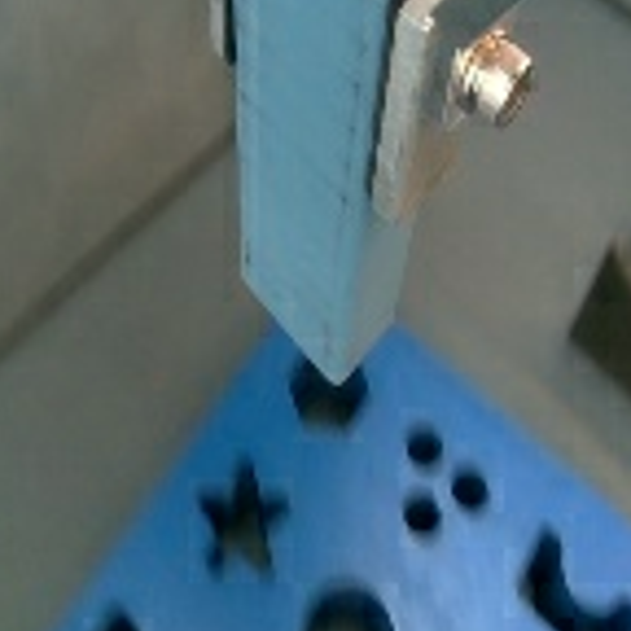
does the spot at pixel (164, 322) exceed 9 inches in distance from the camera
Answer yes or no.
Yes

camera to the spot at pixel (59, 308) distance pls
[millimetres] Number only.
433

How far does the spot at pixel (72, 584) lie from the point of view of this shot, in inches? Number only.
14.5

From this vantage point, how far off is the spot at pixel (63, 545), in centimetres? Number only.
37.5

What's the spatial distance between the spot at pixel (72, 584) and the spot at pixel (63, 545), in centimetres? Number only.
1.8

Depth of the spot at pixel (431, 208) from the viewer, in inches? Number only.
18.6

